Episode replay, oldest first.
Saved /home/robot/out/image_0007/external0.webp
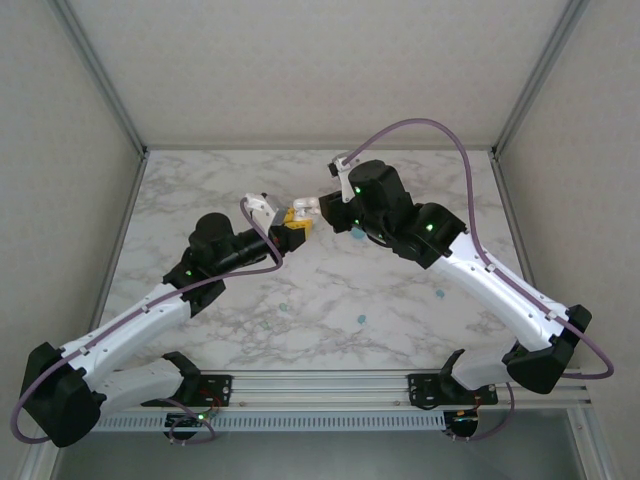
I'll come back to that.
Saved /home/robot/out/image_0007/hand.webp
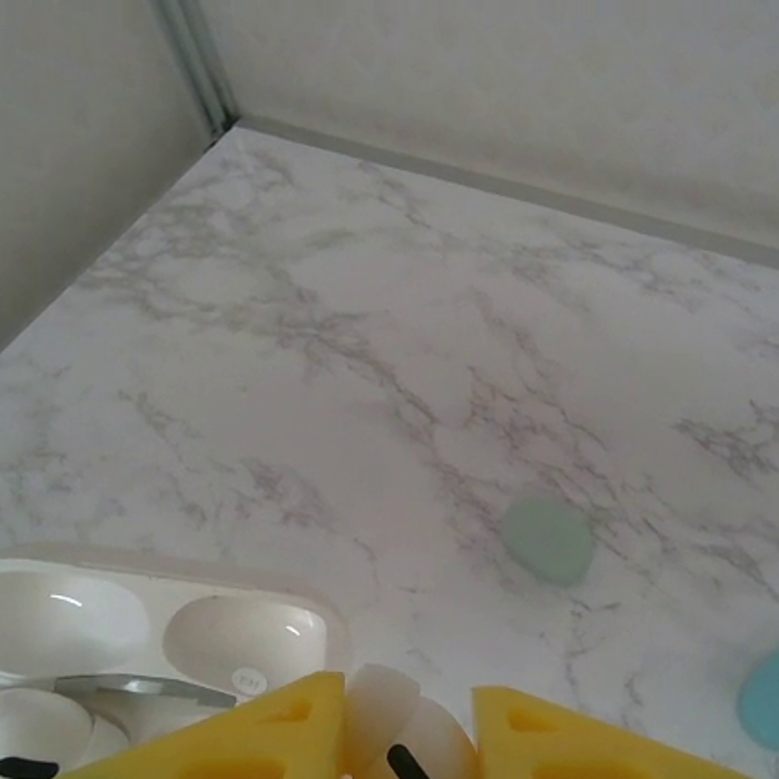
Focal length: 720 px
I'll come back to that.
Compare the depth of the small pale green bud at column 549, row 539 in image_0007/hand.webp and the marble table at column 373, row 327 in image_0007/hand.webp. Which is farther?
marble table
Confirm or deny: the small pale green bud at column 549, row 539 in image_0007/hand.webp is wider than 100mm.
No.
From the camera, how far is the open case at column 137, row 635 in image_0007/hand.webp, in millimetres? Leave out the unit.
107
